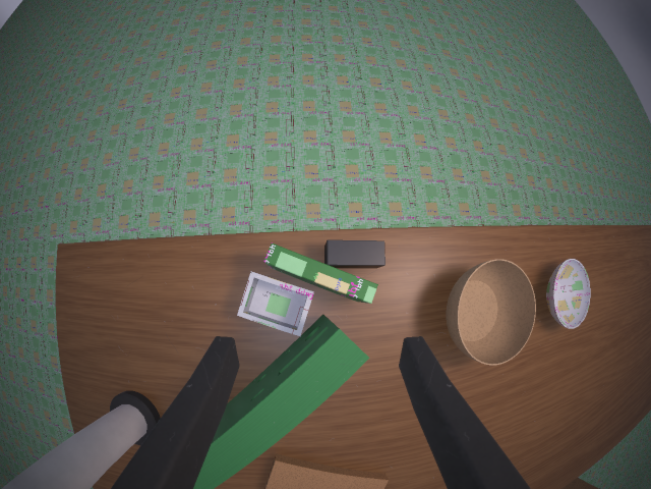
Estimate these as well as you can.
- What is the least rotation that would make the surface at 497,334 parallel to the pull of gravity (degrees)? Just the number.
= 35
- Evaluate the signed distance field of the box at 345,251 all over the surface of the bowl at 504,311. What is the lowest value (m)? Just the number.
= 0.100
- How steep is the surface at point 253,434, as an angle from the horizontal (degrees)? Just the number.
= 0
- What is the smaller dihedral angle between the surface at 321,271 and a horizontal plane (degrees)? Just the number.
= 0
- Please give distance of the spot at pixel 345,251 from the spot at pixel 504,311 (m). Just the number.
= 0.277
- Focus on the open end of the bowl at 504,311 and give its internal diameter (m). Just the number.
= 0.139
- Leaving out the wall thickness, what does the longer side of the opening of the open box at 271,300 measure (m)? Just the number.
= 0.068
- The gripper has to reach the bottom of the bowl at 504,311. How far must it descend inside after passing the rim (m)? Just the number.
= 0.065
